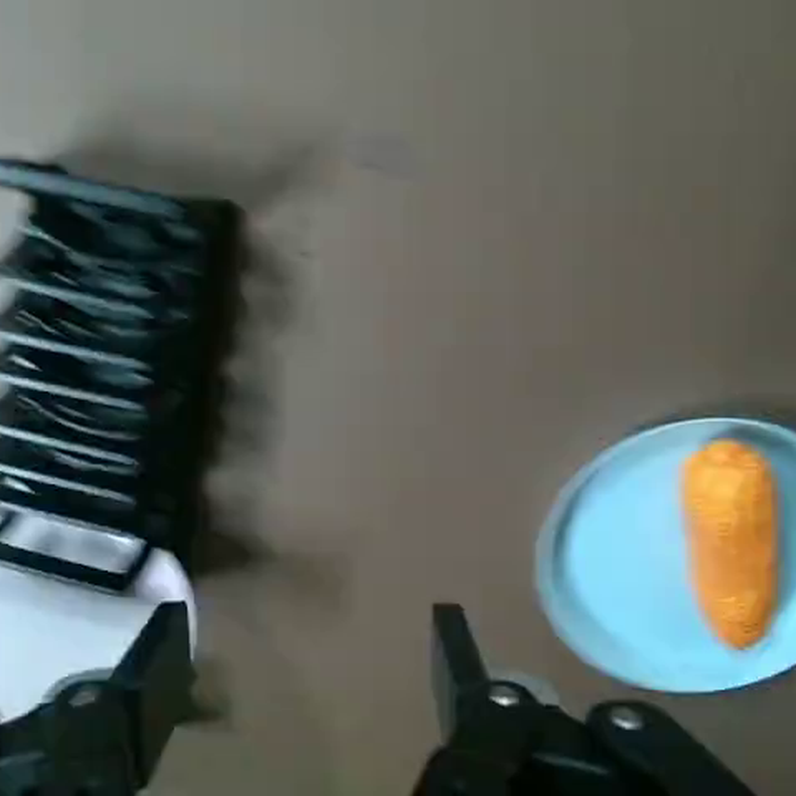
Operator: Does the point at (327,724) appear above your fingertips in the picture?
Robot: No.
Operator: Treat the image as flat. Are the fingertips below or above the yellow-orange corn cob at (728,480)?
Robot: Below.
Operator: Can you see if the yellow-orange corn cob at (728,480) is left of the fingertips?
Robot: No.
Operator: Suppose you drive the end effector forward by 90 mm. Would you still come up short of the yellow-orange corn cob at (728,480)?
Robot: Yes.
